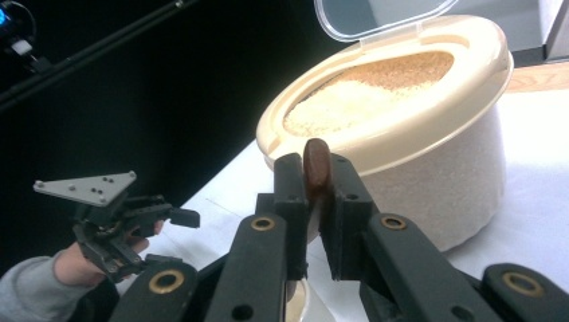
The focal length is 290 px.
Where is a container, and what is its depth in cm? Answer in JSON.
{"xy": [438, 144], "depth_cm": 16.4}
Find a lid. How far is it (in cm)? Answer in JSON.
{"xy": [354, 19], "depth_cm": 29.4}
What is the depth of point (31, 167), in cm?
93.0
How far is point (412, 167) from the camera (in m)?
0.182
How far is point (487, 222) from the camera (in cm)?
23.0
